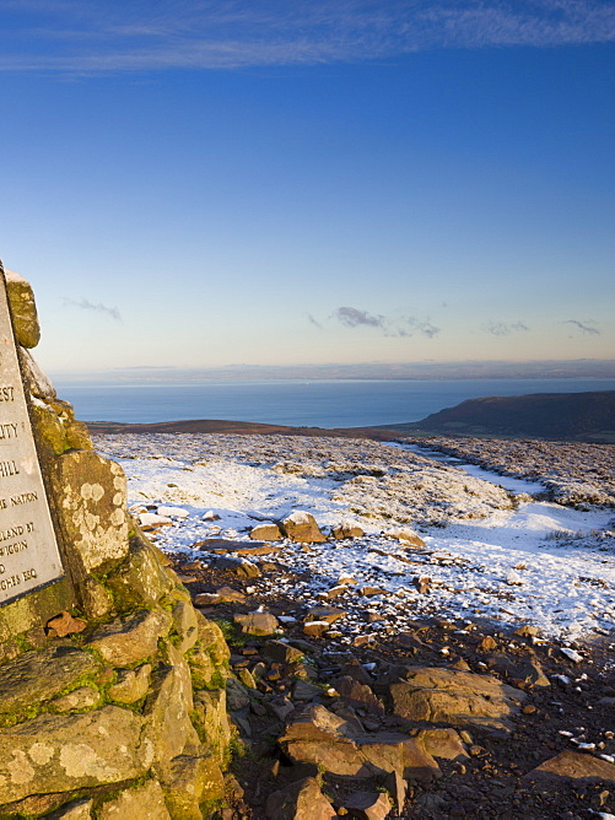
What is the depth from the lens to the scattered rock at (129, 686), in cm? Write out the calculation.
Opposite edges: (108, 689), (148, 689)
Actual size across the view ≈ 27.5 cm
Apparent size = 148 - 108 = 40 px
Focal length ≈ 580 px
Distance = focal length * actual size / apparent size = 580 * 27.5 / 40 = 398.8 cm
